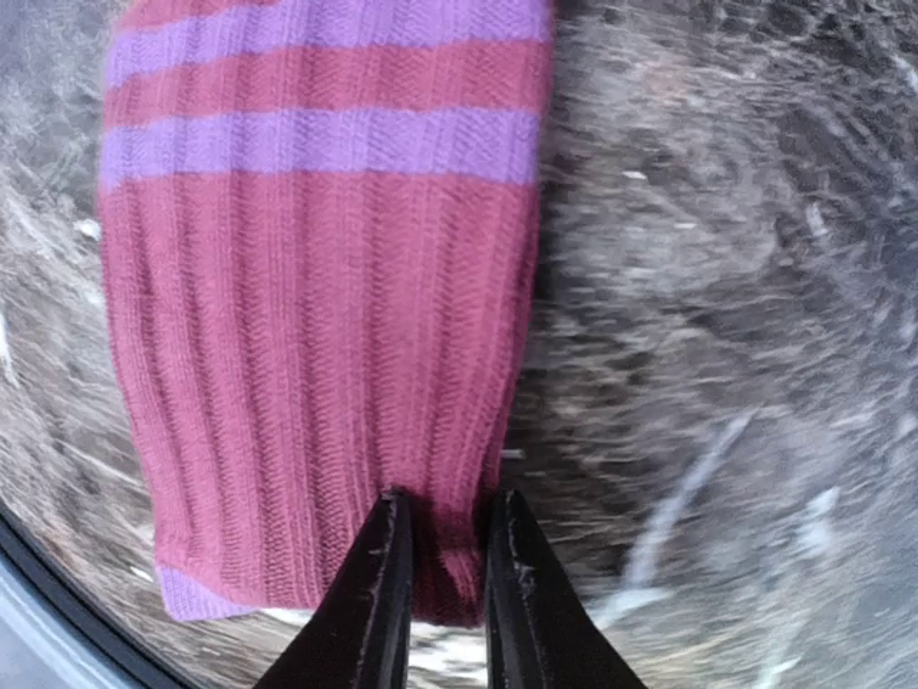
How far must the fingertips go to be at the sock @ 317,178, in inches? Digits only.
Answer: 2.4
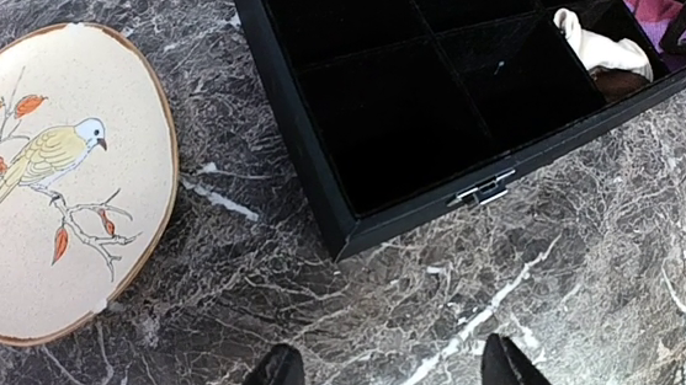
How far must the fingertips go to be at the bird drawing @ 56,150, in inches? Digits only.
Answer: 9.2
